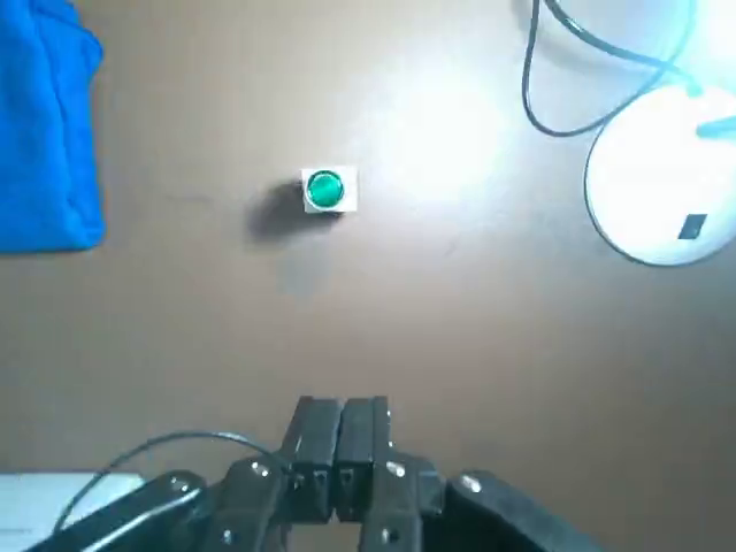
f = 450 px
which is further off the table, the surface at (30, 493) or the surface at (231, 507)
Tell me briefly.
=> The surface at (231, 507) is higher.
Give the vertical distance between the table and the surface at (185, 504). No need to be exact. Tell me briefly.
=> Its height is 277 mm.
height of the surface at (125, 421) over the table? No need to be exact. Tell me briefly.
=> It's 0 mm up.
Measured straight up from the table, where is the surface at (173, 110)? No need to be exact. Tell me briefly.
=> It's 0 mm up.
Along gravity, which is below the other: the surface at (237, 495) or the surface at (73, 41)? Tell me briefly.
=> It's the surface at (73, 41).
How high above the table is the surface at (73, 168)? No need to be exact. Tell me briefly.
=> Its height is 22 mm.
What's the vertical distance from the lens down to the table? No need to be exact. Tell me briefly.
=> It's 357 mm up.
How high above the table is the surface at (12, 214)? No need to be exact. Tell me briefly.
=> Its height is 32 mm.
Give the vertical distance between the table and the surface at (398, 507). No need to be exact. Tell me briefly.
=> Its height is 282 mm.
